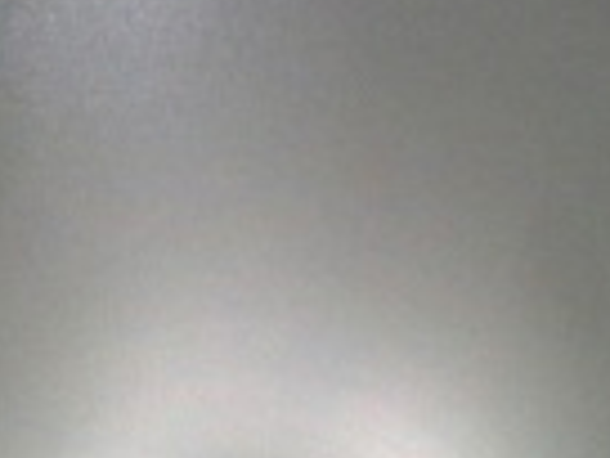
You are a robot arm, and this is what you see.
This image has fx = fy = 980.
Depth to the spot at pixel (419, 235), please. -> Around 4.2 inches
Depth to the spot at pixel (513, 258), please. -> Around 4.0 inches
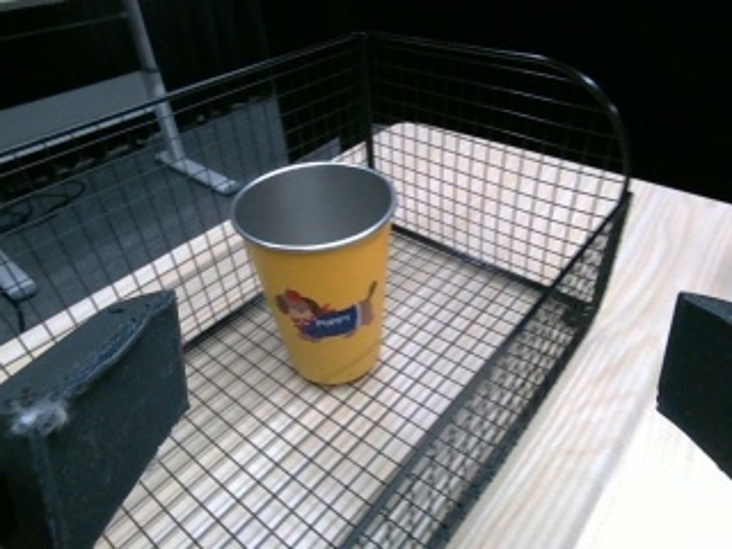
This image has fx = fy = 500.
Depth to the yellow metal cup at (323, 275), please. -> Around 9.3 inches
Depth to the spot at pixel (271, 218), please. -> Around 11.4 inches
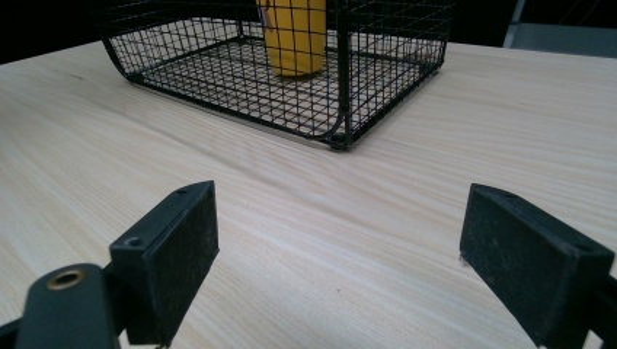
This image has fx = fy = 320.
Depth to the basket at (342, 87), please. -> Around 8.1 inches
Depth to the spot at pixel (169, 55), please. -> Around 16.8 inches
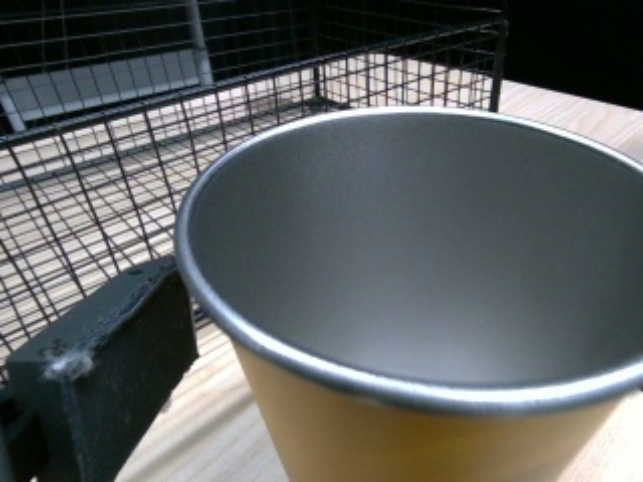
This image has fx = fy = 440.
Depth to the cup at (453, 302), please. -> Around 4.8 inches
Depth to the spot at pixel (230, 414), please. -> Around 6.7 inches
